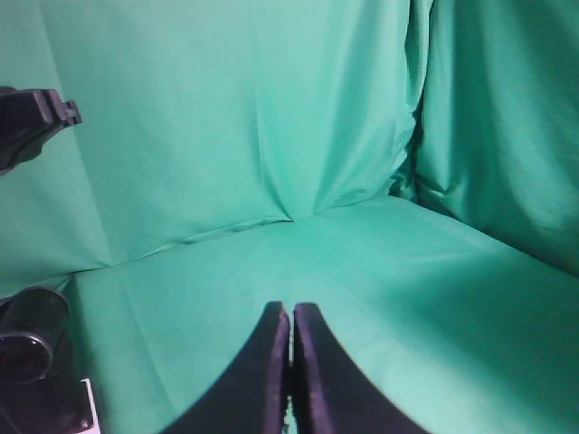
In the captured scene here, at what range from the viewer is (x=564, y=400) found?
0.551 m

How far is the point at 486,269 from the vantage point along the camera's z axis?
81.1 cm

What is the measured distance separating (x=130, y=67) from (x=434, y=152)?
64.3 centimetres

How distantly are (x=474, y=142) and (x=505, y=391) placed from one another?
1.669 ft

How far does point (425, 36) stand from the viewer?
92.1cm

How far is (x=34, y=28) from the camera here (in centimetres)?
64.0

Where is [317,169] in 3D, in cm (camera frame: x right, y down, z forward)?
(5.8, -6.9, 97.6)

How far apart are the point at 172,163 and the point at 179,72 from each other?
16.4 cm

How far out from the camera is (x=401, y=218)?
39.65 inches

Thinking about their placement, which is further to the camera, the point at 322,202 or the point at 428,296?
the point at 322,202

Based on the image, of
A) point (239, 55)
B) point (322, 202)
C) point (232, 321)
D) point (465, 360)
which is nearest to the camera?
point (465, 360)

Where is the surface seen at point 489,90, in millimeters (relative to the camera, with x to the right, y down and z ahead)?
(379, -210, 854)

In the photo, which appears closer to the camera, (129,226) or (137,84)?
(137,84)

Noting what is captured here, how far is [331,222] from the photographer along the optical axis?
39.29 inches

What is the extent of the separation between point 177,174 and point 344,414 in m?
0.802

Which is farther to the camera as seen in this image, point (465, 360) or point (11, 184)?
point (11, 184)

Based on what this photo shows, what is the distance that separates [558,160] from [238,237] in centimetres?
61.6

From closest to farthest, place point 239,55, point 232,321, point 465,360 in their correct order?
point 465,360, point 232,321, point 239,55

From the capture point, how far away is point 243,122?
0.845 m

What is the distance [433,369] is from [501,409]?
0.090m

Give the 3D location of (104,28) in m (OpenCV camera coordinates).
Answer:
(-0.283, -0.261, 0.678)

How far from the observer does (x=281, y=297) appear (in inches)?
29.54

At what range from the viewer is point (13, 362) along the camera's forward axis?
441mm
